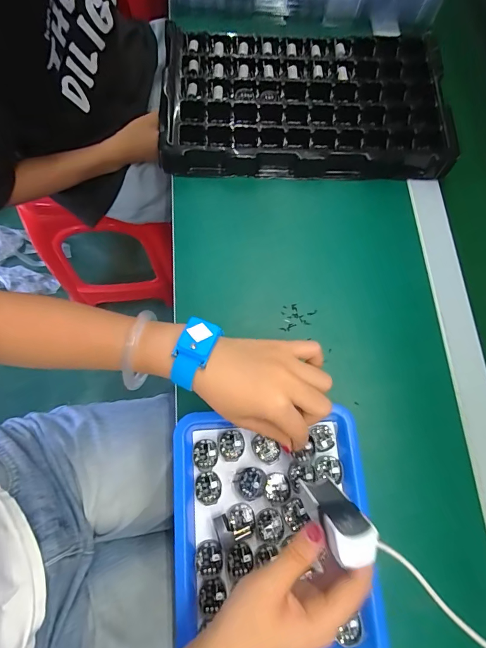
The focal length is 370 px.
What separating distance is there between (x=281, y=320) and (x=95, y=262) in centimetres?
93.8

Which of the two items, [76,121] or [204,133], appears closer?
[204,133]

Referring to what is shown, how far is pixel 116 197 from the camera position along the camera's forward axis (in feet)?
2.02

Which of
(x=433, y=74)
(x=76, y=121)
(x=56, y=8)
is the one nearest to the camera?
(x=56, y=8)

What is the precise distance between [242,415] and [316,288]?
0.635 feet

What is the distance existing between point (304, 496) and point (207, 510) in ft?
0.30

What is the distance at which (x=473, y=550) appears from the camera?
356 mm

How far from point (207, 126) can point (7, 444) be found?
446mm

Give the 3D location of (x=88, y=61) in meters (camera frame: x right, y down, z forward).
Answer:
(-0.211, -0.359, 0.503)

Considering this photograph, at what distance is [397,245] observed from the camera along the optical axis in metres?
0.44

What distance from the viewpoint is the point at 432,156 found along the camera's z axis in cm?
44.1

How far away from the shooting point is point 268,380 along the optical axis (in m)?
0.28

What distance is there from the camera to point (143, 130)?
1.766 feet

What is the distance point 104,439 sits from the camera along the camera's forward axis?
1.545 feet

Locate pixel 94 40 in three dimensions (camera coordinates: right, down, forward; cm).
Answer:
(-20.0, -38.1, 49.5)

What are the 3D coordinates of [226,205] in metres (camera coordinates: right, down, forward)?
(-0.020, -0.146, 0.454)

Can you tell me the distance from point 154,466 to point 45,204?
543 mm

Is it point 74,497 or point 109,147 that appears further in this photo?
point 109,147

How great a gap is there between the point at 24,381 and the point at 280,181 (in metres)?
0.99

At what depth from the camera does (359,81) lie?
1.563 feet

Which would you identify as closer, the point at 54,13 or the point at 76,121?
the point at 54,13

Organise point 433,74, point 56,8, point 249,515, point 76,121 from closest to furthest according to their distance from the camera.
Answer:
point 249,515 → point 56,8 → point 433,74 → point 76,121

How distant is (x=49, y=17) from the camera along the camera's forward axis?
418 mm
